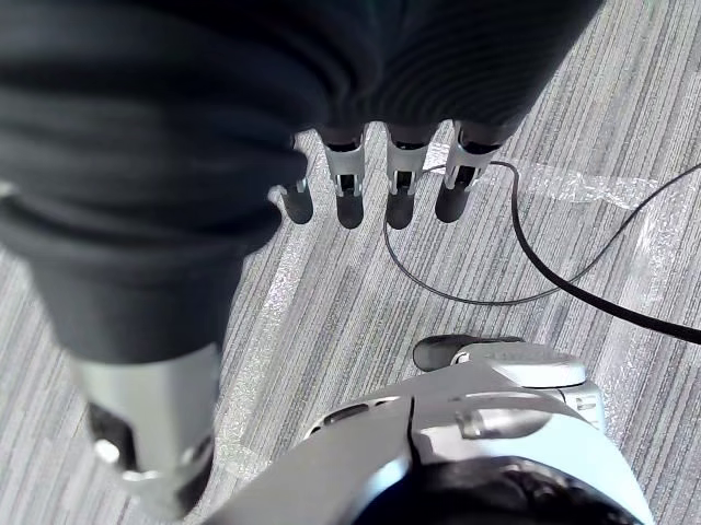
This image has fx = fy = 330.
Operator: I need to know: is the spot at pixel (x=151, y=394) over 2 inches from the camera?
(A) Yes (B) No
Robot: A
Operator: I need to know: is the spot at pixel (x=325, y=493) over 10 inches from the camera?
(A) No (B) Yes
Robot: A
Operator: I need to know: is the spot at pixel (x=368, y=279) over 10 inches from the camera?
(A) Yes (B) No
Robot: A
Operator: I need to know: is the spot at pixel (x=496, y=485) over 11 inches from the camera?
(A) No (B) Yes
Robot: A
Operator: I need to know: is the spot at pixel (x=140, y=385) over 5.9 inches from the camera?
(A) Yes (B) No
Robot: B
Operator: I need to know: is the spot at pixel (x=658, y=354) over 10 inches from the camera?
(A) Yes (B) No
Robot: A
